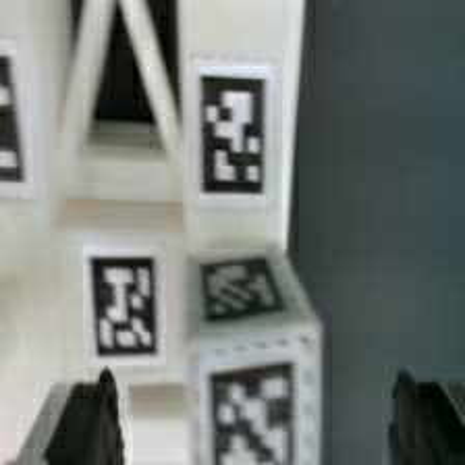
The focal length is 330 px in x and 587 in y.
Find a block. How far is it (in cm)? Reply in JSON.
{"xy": [256, 335], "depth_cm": 7.6}
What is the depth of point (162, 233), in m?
0.104
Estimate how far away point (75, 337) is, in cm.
10.6
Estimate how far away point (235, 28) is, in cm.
9.4
